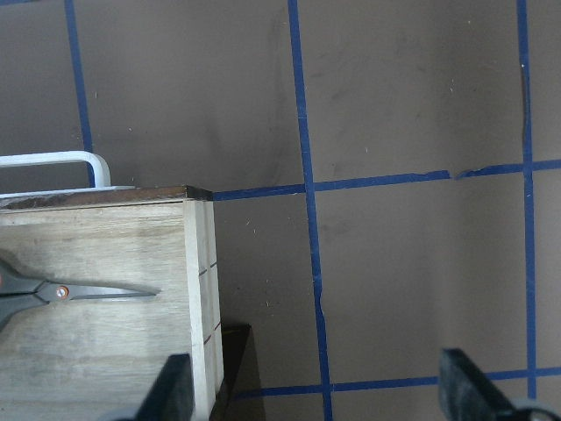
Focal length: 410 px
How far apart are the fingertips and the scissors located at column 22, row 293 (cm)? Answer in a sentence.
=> The distance separating the scissors located at column 22, row 293 from the fingertips is 30.3 cm.
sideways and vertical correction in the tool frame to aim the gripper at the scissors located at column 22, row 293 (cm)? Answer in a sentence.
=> To center the scissors located at column 22, row 293 on the tool axis, the gripper moves 23.8 cm left and 3.2 cm down.
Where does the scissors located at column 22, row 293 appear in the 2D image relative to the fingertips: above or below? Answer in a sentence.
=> In the 2D image, the scissors located at column 22, row 293 is above the fingertips.
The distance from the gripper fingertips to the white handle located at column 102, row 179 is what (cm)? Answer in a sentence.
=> Measured from the fingertips, the white handle located at column 102, row 179 is 23.2 cm away.
